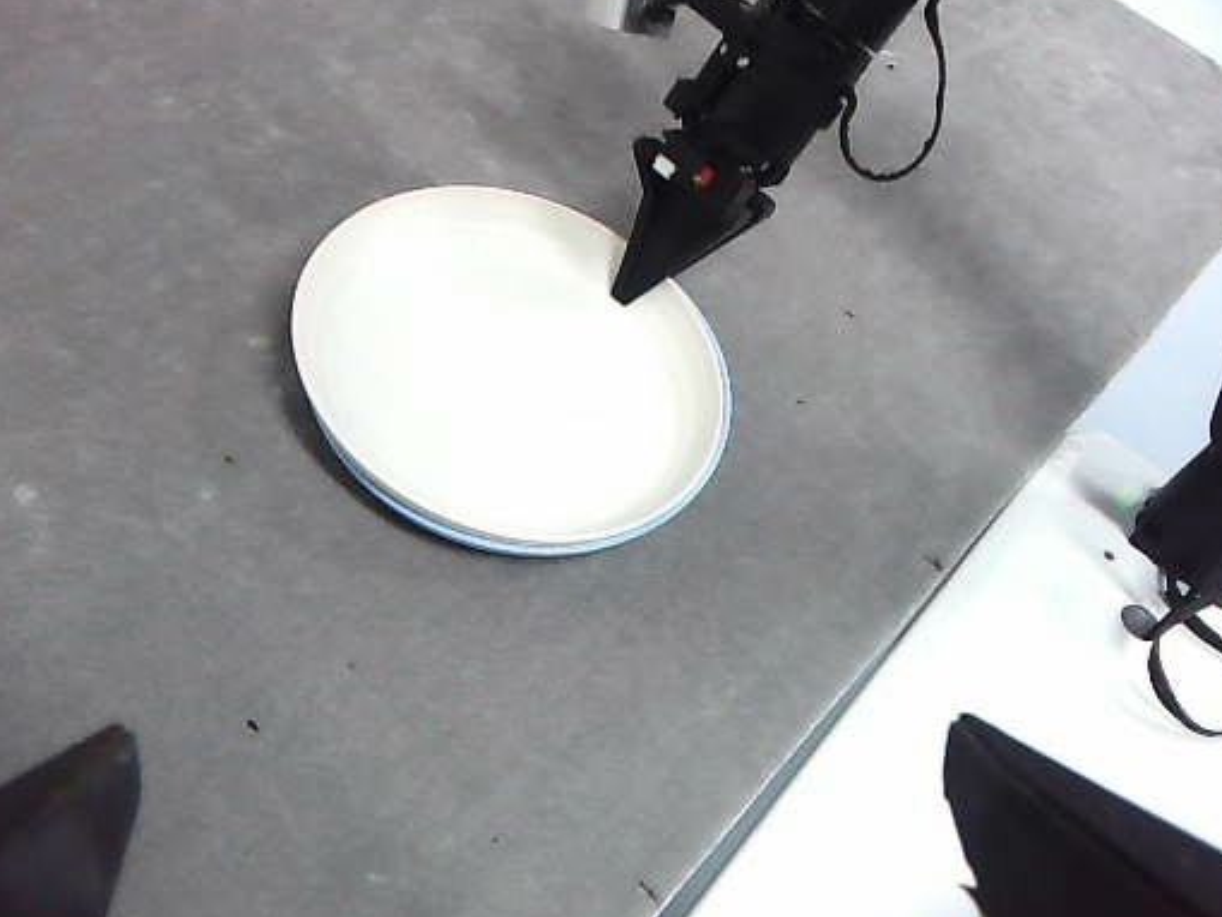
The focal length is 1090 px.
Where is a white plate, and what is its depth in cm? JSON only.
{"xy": [531, 416], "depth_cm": 50.6}
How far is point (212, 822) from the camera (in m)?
0.384
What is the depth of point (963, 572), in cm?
52.1
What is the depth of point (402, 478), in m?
0.467
